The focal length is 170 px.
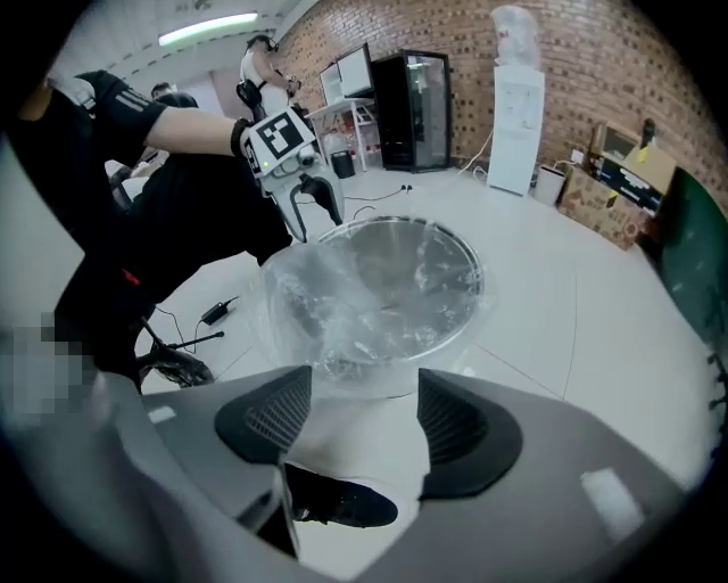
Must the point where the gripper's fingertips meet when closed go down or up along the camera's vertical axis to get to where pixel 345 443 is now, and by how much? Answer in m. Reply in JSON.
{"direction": "down", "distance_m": 0.298}

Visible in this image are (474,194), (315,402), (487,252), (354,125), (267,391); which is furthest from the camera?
(354,125)

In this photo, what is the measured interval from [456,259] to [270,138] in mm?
306

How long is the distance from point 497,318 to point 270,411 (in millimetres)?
559

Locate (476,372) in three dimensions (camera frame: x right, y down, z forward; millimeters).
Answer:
(270, 212, 344)

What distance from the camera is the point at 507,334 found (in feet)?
1.253

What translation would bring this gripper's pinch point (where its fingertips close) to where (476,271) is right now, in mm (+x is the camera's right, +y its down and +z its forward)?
(139, -69, 75)

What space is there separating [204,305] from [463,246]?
1.097 m

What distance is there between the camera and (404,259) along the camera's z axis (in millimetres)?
301

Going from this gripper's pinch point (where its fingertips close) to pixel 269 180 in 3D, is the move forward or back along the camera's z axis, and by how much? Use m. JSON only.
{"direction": "forward", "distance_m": 0.105}

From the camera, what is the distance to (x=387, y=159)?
4.977 ft

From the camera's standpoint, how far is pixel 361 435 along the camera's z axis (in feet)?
1.006

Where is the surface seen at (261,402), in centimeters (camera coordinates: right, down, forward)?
(-4.4, 5.1, 5.9)

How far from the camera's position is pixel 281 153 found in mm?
187

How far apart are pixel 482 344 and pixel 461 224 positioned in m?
0.592

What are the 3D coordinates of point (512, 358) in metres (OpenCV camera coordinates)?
(0.381, 0.188, 0.339)

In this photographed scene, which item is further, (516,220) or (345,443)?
(516,220)

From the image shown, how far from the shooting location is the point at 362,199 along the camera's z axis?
112.1 cm

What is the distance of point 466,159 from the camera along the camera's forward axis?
4.204ft

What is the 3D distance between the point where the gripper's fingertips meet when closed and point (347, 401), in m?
0.343

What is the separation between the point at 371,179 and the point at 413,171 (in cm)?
39.9

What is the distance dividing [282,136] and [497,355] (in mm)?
619

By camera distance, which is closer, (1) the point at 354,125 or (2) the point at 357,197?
(2) the point at 357,197

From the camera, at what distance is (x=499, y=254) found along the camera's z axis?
0.575 meters

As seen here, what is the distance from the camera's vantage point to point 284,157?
0.192m

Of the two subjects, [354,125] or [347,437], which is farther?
[354,125]

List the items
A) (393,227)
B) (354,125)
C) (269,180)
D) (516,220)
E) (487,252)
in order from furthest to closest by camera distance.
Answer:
(354,125) > (516,220) > (487,252) > (393,227) > (269,180)
